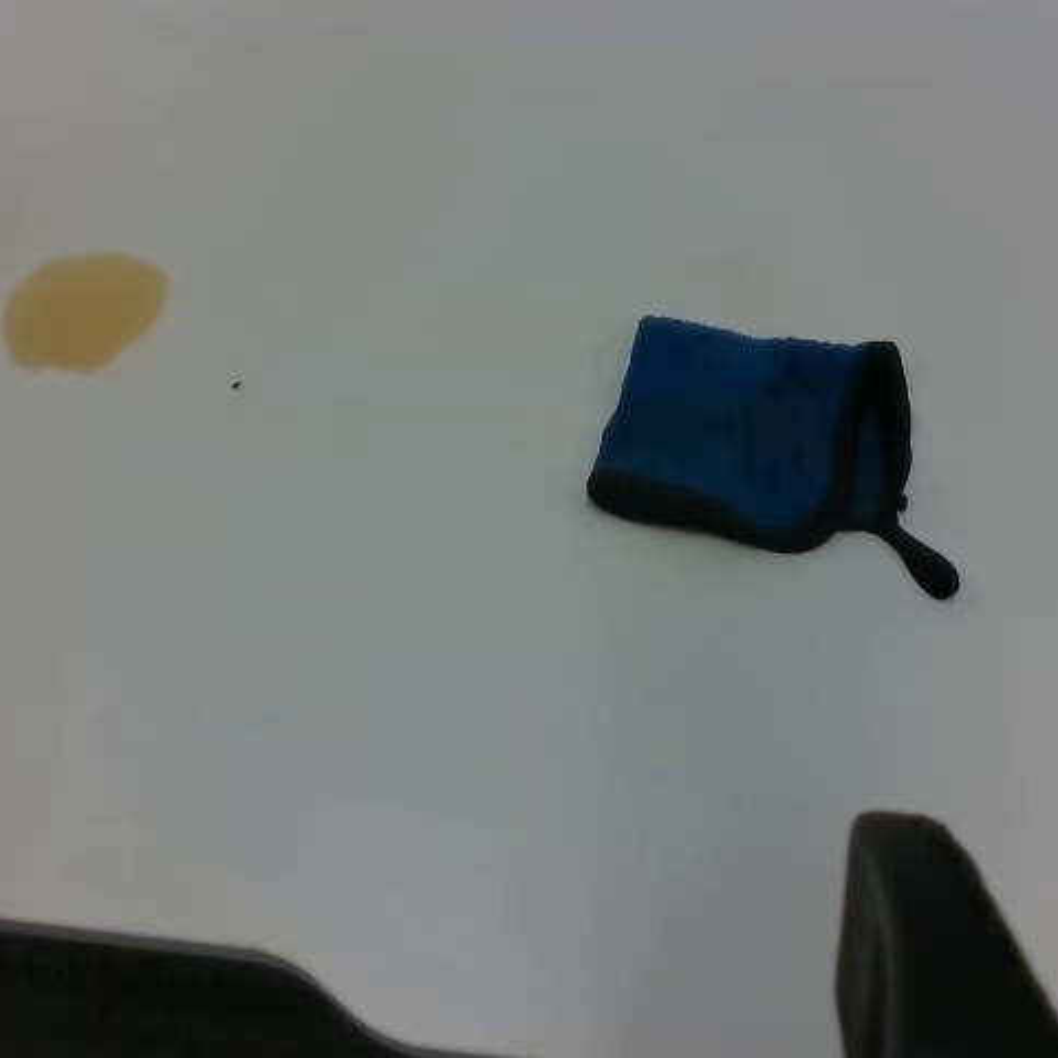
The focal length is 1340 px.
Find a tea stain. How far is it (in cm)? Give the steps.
Location: (84, 307)
Endpoints: (5, 311), (159, 311)
Size in the image = 159 - 5 = 154 px
Real size ≈ 7.0 cm
Distance = focal length × real size / size in the image = 1340 × 7.0 / 154 = 60.9 cm
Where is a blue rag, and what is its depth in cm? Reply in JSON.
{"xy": [761, 441], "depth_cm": 57.2}
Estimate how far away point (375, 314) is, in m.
0.622
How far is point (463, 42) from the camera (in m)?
0.724
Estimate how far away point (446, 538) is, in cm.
55.6
